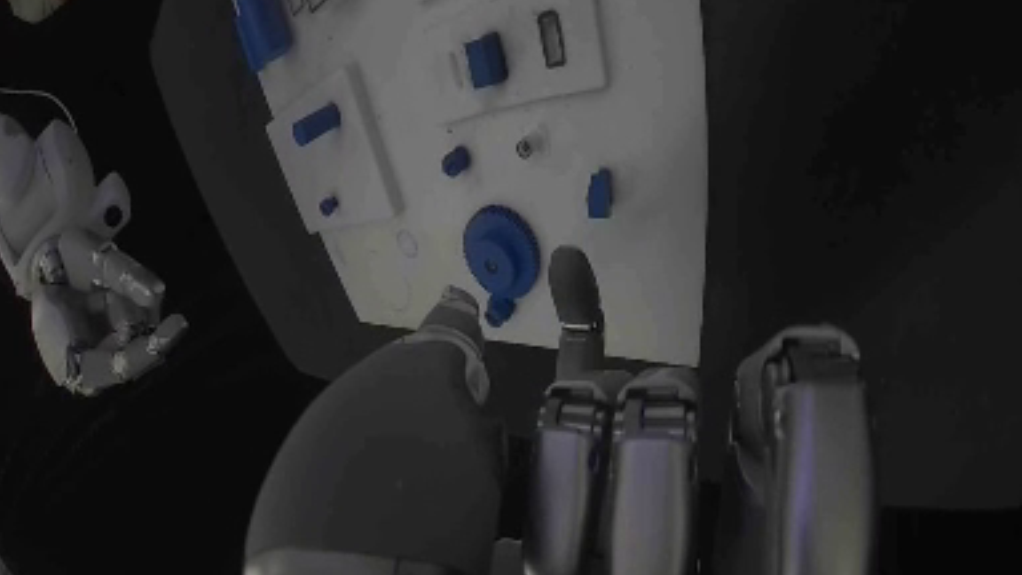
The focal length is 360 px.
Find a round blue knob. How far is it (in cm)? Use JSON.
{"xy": [499, 256], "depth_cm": 24.9}
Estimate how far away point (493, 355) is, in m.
0.347
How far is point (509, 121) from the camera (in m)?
0.210
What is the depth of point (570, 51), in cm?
16.5
